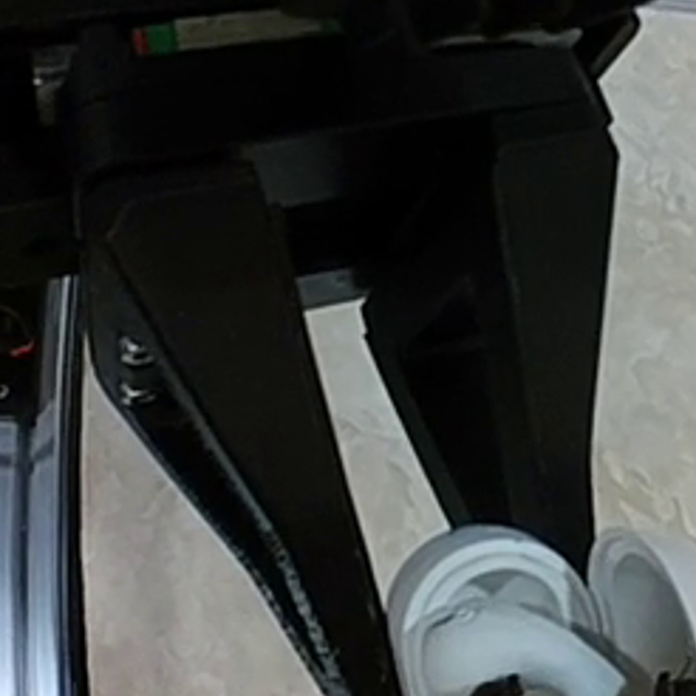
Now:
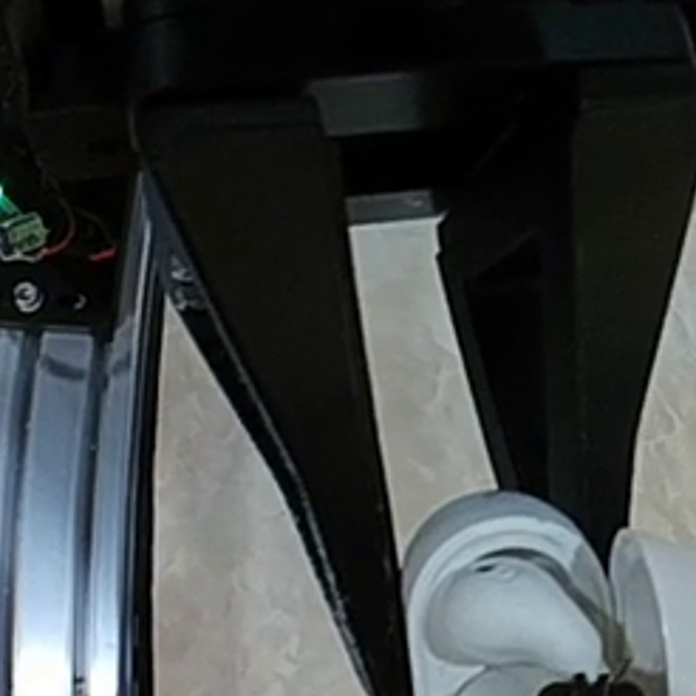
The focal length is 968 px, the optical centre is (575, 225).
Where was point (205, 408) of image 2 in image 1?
[125, 486]
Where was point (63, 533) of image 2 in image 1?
[2, 609]
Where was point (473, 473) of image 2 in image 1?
[378, 536]
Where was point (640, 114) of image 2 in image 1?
moved
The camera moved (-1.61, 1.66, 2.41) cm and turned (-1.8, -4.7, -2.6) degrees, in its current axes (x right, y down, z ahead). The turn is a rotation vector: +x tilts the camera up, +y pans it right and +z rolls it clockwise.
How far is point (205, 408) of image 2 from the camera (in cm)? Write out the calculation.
Same point in image 1: (125, 486)
Lens distortion: too large to triangulate
Estimated depth ≈ 34.6 cm
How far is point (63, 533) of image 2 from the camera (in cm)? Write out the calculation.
Same point in image 1: (2, 609)
Lens distortion: too large to triangulate
Estimated depth ≈ 30.8 cm
